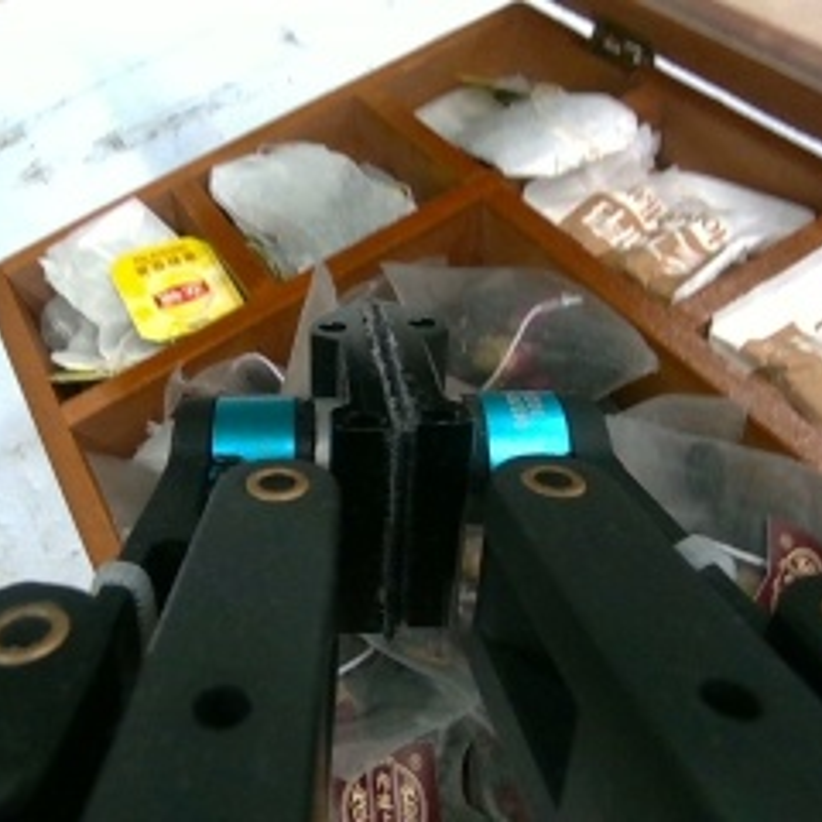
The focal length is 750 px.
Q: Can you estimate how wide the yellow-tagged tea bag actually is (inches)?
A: Around 1.0 in
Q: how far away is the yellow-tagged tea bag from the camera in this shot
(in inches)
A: Around 7.7 in
